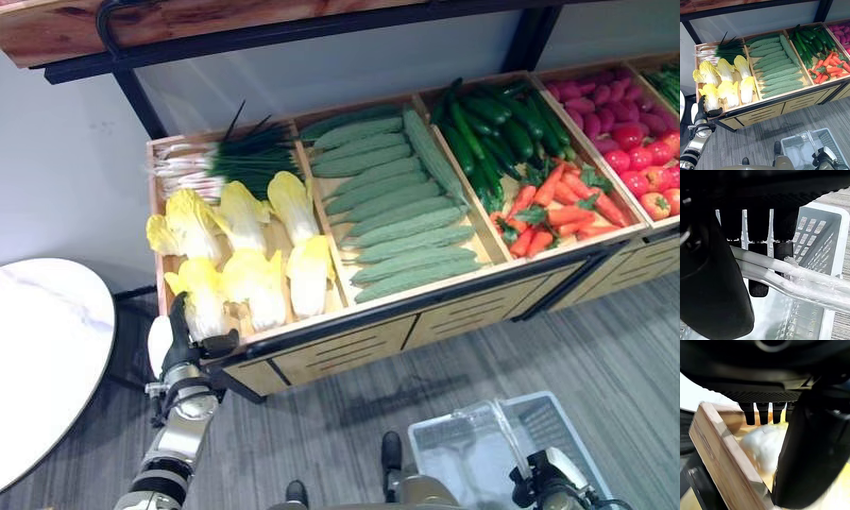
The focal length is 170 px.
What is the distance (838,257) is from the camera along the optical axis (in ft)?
0.85

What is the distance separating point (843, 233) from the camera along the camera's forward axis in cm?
27.9

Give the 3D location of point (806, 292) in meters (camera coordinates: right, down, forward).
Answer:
(0.022, 0.020, 0.096)

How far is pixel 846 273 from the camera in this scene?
71.9cm

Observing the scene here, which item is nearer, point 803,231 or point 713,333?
point 713,333

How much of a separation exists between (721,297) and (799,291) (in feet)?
0.15

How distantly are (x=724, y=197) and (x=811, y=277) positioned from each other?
0.208ft

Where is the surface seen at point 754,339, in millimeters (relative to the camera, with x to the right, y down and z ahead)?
(-24, 194, 395)

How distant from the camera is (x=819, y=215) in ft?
1.08

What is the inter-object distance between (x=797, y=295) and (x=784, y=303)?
0.38 meters

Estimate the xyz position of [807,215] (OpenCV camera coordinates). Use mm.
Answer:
(76, -70, 334)

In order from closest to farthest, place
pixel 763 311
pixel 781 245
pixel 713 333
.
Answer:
pixel 713 333 → pixel 781 245 → pixel 763 311

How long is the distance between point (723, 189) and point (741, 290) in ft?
0.14

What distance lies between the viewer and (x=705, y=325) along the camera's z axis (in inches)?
3.01

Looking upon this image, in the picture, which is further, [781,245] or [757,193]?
[781,245]

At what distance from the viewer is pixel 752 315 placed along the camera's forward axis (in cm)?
9.7

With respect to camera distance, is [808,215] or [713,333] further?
[808,215]

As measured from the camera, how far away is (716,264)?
61mm

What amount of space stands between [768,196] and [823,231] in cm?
30.1

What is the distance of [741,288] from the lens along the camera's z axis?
7.9 cm

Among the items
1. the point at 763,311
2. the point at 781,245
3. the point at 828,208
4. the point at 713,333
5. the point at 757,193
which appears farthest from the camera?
the point at 763,311

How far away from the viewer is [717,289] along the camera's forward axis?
0.218 feet
